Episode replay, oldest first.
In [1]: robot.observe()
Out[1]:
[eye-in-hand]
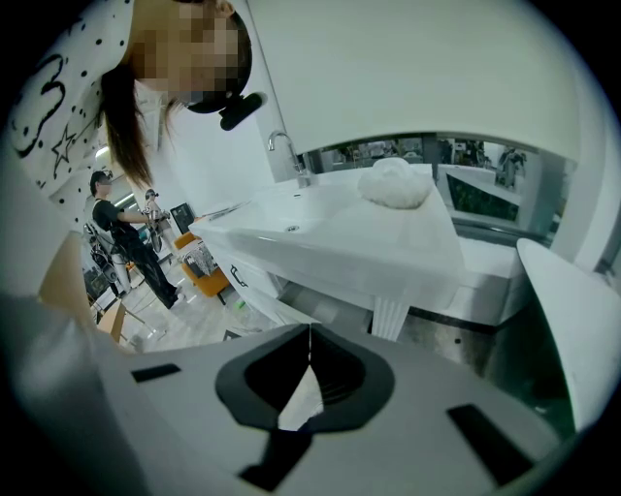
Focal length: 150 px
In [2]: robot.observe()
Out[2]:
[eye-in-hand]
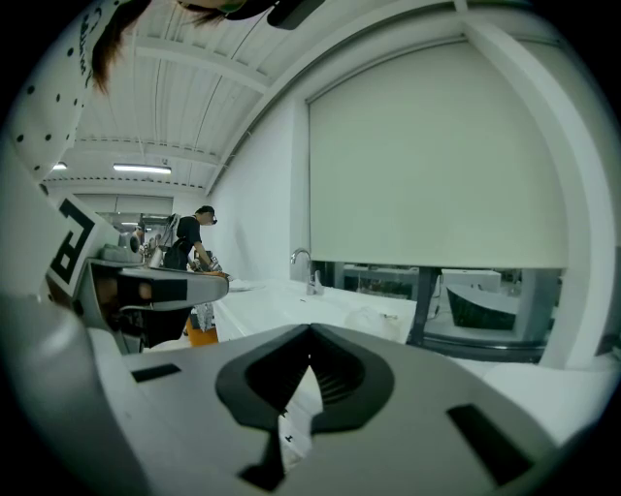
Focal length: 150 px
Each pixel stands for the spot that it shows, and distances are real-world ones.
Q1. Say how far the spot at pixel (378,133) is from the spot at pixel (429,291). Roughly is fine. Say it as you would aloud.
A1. nine hundred forty-five millimetres

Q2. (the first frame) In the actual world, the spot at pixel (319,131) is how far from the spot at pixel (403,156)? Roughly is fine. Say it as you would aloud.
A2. seven hundred seventy-four millimetres

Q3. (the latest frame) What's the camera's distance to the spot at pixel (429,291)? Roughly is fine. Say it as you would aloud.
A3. six hundred two millimetres

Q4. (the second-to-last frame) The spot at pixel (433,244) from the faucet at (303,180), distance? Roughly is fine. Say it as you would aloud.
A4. six hundred one millimetres

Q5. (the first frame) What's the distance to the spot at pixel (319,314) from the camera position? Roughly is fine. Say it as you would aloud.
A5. three hundred eighty-one millimetres

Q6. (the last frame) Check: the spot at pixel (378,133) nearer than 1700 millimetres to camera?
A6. yes

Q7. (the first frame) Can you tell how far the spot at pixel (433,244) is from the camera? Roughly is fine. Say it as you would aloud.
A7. one hundred nineteen millimetres

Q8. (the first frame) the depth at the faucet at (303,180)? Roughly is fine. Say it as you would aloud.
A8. six hundred thirteen millimetres

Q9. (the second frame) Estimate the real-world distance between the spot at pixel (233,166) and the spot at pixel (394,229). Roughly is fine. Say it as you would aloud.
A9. two thousand four hundred eighty-six millimetres

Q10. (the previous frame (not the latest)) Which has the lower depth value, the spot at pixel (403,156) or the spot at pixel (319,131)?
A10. the spot at pixel (319,131)

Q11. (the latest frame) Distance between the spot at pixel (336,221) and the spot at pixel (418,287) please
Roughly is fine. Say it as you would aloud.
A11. six hundred twenty-one millimetres

